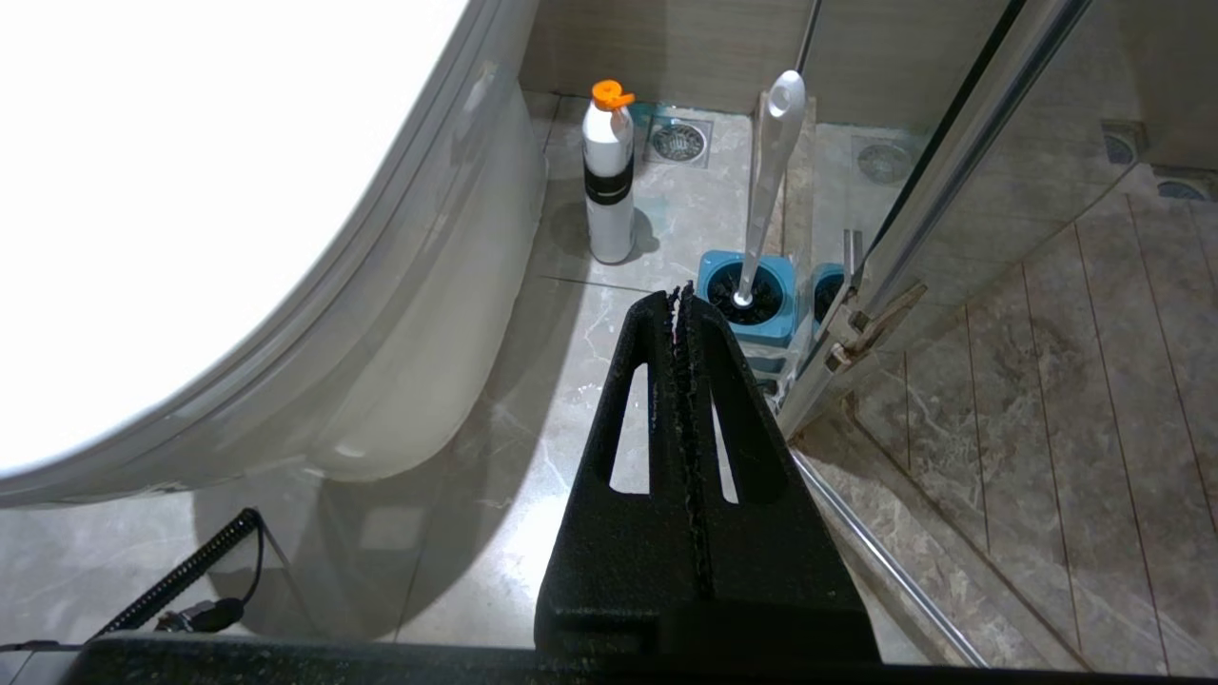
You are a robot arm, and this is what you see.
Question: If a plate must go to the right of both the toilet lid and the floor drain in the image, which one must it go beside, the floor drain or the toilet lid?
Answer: the floor drain

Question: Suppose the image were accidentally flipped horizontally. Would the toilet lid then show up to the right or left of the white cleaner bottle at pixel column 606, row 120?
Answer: right

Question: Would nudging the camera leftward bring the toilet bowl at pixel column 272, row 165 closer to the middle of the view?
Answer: yes

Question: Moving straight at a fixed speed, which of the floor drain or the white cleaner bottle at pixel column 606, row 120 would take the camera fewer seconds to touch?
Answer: the white cleaner bottle

